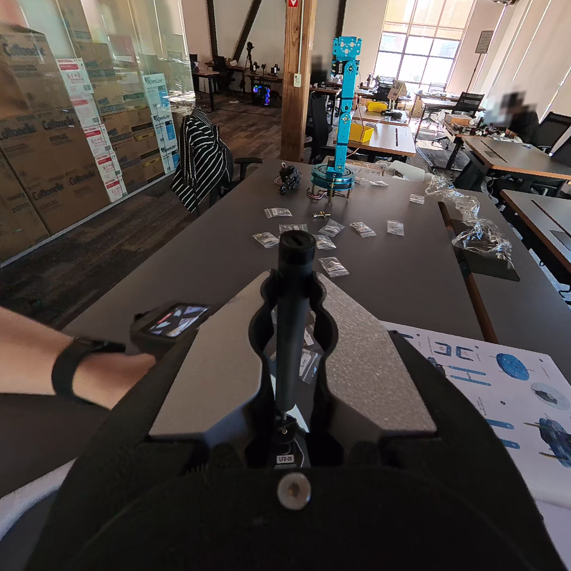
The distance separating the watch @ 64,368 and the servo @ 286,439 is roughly 0.20 m.
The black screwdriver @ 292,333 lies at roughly 0.15 m from the camera.
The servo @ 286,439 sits 0.25 m from the camera.
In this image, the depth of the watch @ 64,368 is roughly 0.24 m.
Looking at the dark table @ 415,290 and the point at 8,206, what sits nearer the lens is the dark table @ 415,290.
